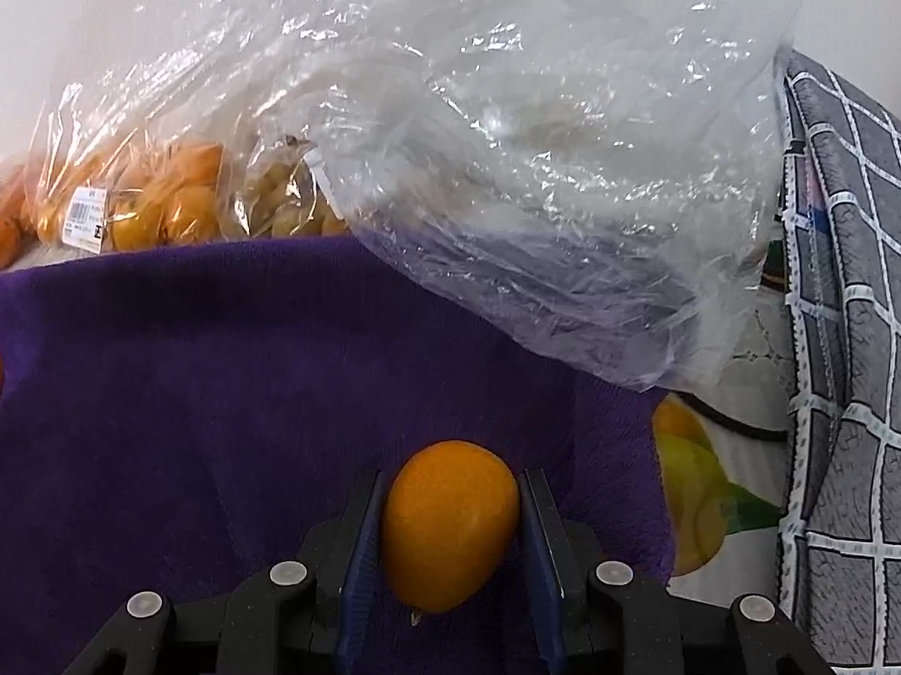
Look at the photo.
toward the smooth oval orange fruit at pixel (452, 506), the camera-relative depth direction for the purple towel at pixel (196, 404): closer
The vertical direction in the picture that takes the purple towel at pixel (196, 404) to the smooth oval orange fruit at pixel (452, 506) is down.
direction to move the purple towel at pixel (196, 404) to reach the smooth oval orange fruit at pixel (452, 506), left or right: right
